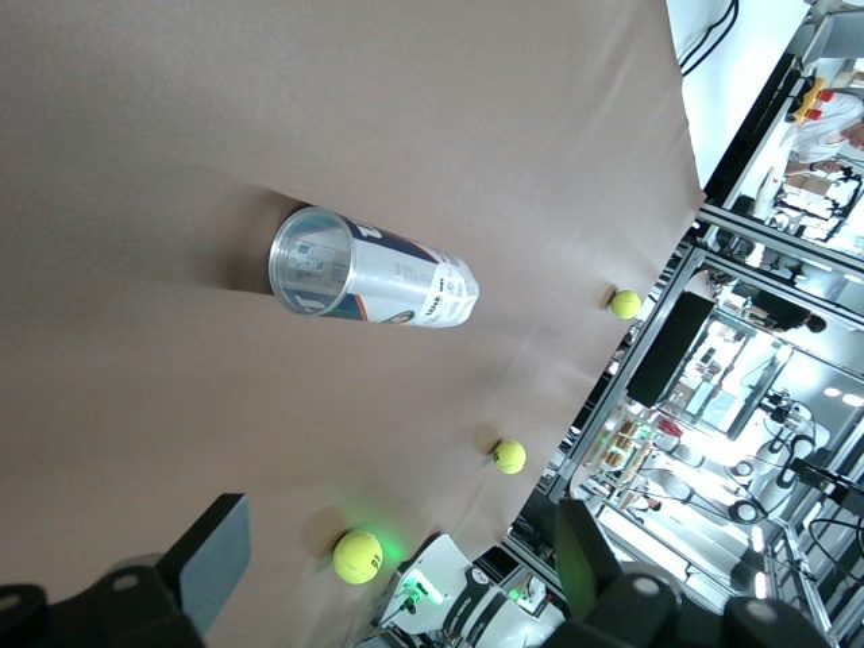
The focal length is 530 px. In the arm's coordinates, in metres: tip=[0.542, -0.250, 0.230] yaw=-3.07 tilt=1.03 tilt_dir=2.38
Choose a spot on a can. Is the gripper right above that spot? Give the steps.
Can: at (371, 270)
Spot straight below the gripper: (85, 246)
Offset right in the picture ≈ 0.140 m
Offset up in the picture ≈ -0.066 m
Picture right, in the arm's axes = (cos(yaw), sin(yaw)) = (cos(-3.07), sin(-3.07)) = (-0.997, -0.072)
Picture up, in the arm's axes = (-sin(yaw), cos(yaw)) = (0.072, -0.997)
Move = offset right × picture right + offset up × picture up = 0.140 × (-0.997, -0.072) + (-0.066) × (0.072, -0.997) = (-0.144, 0.056) m
Target = tip + move = (0.542, -0.250) + (-0.144, 0.056) = (0.398, -0.194) m
Length of the move = √((-0.144)² + 0.056²) = 0.155 m
Lined up (within 0.02 m)? 0.155 ≥ 0.02, so no
